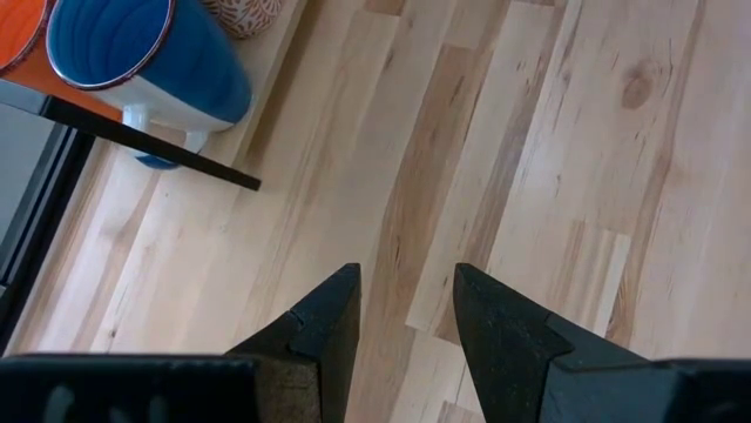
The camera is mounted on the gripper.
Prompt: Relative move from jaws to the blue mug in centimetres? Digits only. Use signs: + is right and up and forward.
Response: (-13.5, 5.4, 12.5)

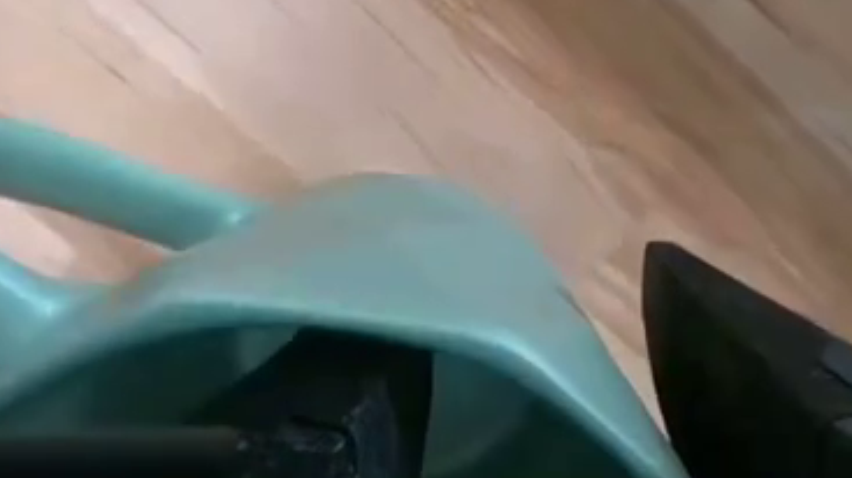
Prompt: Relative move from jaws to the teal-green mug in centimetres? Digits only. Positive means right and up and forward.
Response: (-2.3, 0.9, -1.1)

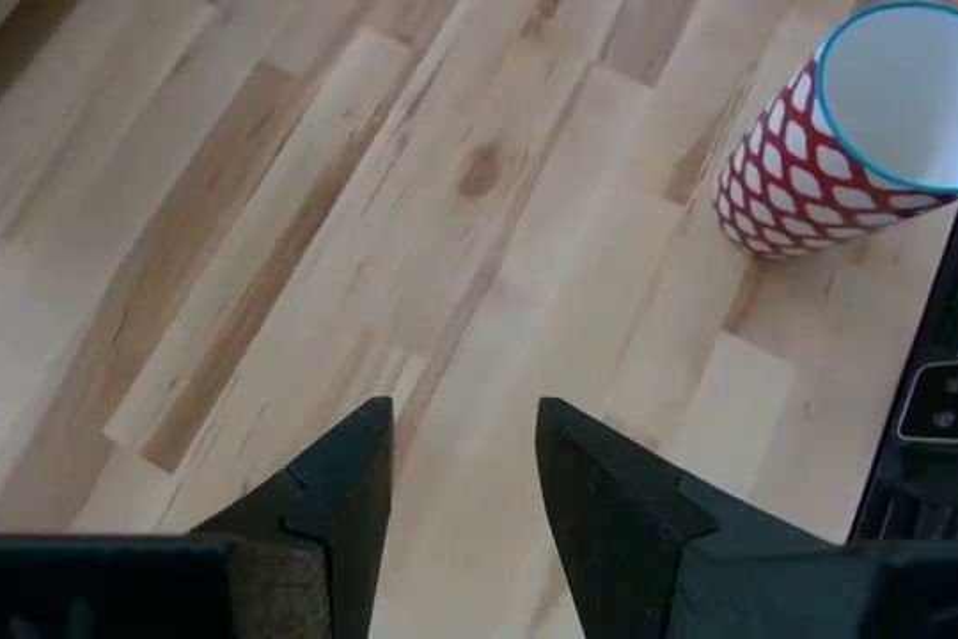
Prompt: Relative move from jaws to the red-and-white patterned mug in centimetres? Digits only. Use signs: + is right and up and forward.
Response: (16.3, 4.4, 13.9)

